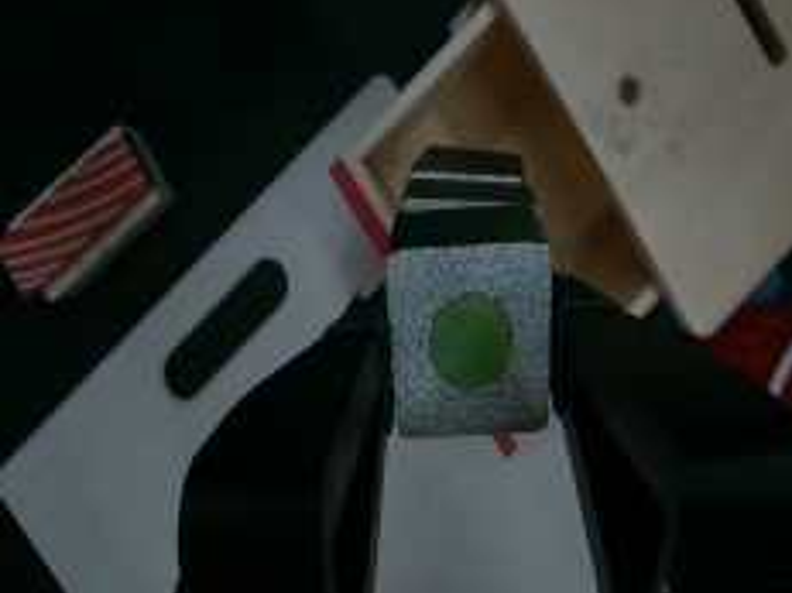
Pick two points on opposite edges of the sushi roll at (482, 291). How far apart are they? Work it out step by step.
True size ≈ 3.5 cm
Edges: (389, 291), (550, 291)
Apparent size = 550 − 389 = 161 px
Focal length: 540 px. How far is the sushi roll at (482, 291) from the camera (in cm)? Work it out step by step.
Depth = focal length × true size / apparent size = 540 × 3.5 / 161 = 11.7 cm
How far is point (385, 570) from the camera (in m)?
0.32
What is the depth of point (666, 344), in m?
0.10
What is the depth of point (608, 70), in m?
0.21
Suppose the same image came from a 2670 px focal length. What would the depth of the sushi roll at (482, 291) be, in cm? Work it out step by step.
Depth = focal length × true size / apparent size = 2670 × 3.5 / 161 = 58.0 cm
